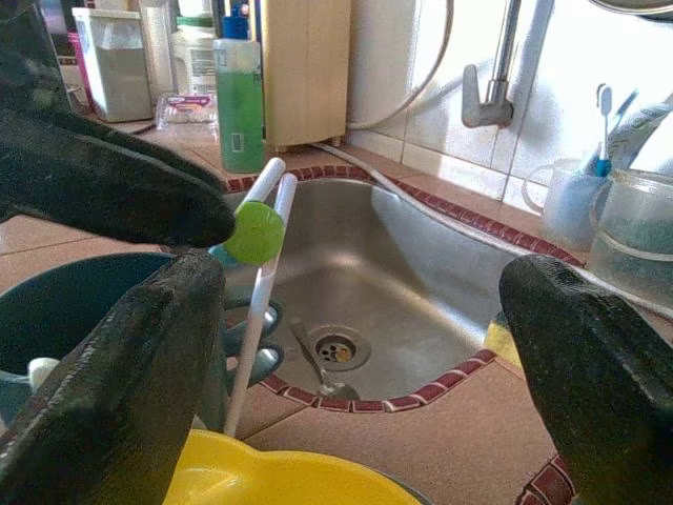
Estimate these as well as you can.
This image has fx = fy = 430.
Looking at the bowl at [285, 475] and pixel [177, 305], what sits nearer the lens is pixel [177, 305].
Of pixel [523, 63] and pixel [365, 26], the one farther from the camera is pixel [365, 26].
Pixel [337, 193] lies at a distance from the bowl at [285, 475] of about 51.4 cm.
The 3D distance between pixel [490, 346] and pixel [420, 401] comes to 7.5 cm.
Measured from the camera, pixel [420, 401] is 24.7 cm away.
The distance from pixel [523, 63] to pixel [365, 26] is 27.9 cm.
The distance between the lens and pixel [633, 47] is 39.8 cm.
